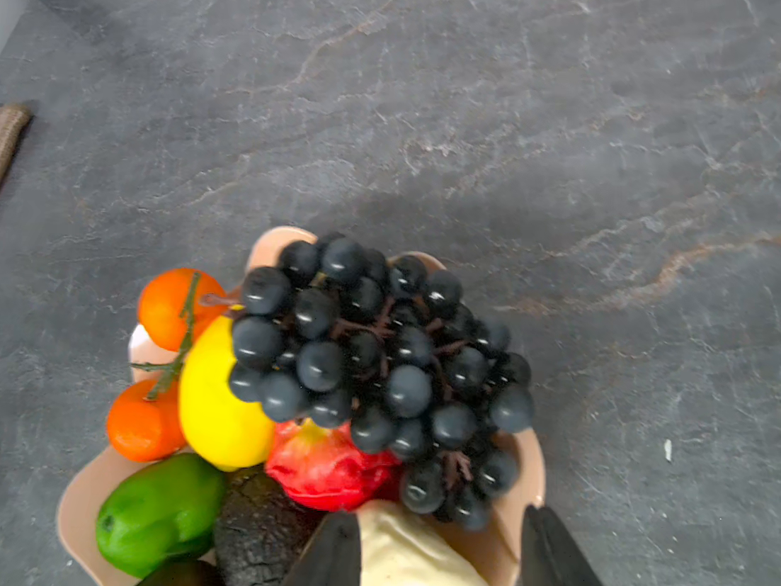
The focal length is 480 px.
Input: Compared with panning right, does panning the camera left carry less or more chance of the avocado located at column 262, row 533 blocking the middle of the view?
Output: More
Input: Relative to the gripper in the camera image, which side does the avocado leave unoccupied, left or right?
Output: Right
